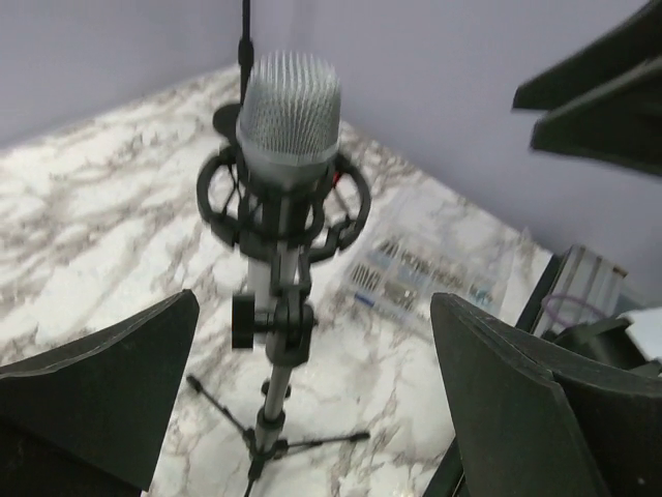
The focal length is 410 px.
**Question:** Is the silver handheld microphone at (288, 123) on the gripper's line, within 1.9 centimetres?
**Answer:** no

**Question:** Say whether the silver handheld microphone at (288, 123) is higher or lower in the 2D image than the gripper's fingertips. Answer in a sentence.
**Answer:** In the 2D image, the silver handheld microphone at (288, 123) appears higher than the gripper's fingertips.

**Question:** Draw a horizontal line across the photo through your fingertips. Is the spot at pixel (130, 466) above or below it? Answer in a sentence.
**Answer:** The spot at pixel (130, 466) appears below the fingertips in the photo.

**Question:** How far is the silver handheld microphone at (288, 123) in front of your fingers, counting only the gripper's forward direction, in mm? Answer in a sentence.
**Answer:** Projected onto the approach axis, the distance from the fingertips to the silver handheld microphone at (288, 123) comes to 70 millimetres.

